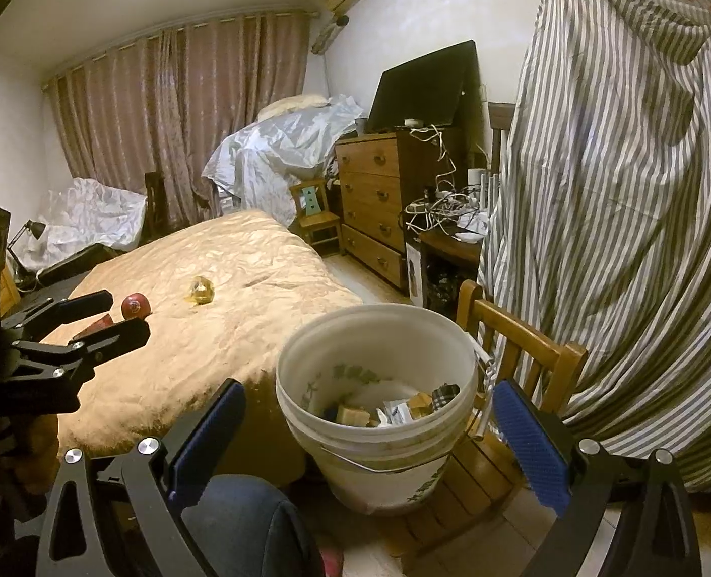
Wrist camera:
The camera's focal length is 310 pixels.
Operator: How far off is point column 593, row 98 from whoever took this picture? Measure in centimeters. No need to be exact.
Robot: Around 44 cm.
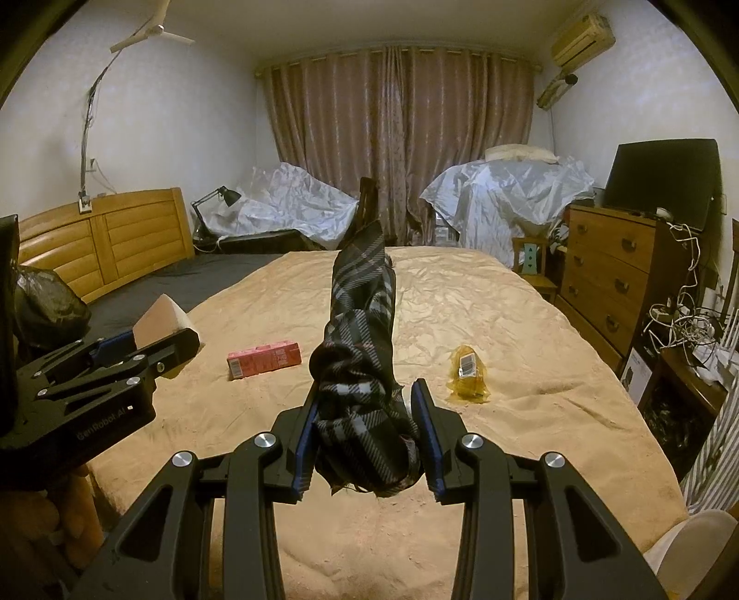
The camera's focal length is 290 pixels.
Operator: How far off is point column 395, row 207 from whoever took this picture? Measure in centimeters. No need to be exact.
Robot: Around 248 cm.
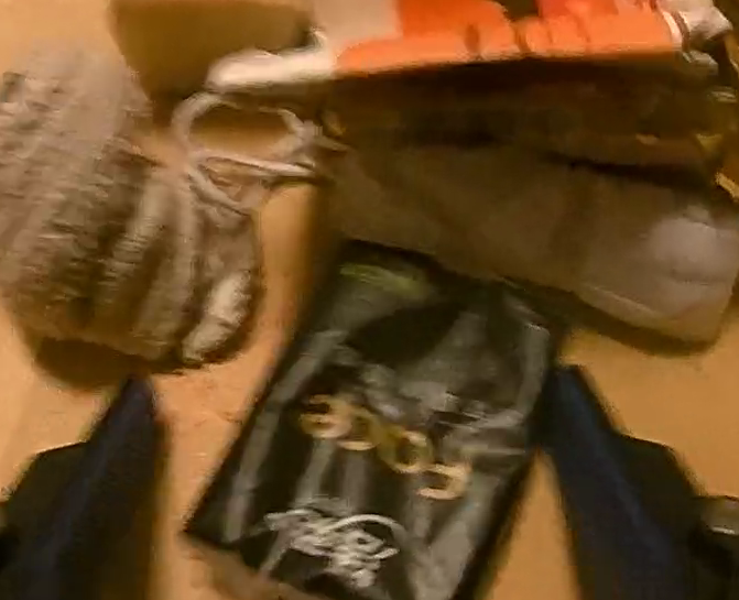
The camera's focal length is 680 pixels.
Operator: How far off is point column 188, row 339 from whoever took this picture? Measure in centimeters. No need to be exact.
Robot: Around 11 cm.
